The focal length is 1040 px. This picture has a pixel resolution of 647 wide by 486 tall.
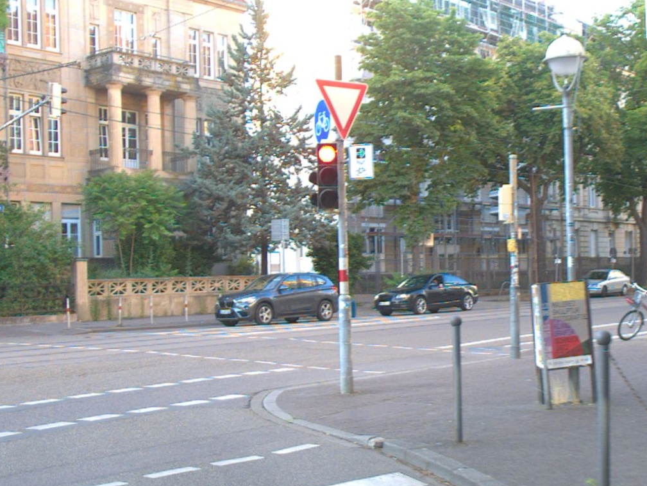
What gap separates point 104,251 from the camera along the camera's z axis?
141 feet

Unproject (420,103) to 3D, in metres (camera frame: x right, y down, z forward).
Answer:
(4.05, -5.55, 43.18)

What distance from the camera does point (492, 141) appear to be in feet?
164

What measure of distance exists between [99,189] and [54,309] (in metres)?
5.33

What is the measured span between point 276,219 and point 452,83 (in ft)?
30.7

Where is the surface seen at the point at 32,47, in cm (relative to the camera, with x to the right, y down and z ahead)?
(-1153, -739, 4248)

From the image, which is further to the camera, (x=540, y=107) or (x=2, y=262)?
(x=540, y=107)

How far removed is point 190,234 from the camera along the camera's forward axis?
142 ft

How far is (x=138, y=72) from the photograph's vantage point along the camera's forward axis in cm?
4377

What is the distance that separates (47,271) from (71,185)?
8.38 metres

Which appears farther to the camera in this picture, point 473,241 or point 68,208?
point 473,241

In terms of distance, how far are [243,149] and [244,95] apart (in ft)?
7.23

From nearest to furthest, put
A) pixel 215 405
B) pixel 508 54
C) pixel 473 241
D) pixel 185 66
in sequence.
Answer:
pixel 215 405 → pixel 185 66 → pixel 508 54 → pixel 473 241

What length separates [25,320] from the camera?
114ft

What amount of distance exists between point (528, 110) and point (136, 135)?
18.6 meters

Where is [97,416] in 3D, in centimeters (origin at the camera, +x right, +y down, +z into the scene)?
(-253, 186, 1183)

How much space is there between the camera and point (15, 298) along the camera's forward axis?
35.4 m

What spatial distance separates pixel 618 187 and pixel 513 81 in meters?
13.2

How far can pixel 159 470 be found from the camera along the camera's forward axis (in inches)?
329

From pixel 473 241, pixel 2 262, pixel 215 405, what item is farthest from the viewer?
pixel 473 241

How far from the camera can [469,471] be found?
746 cm

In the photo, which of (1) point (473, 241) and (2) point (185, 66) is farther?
(1) point (473, 241)

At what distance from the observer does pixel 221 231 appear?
43.5 m
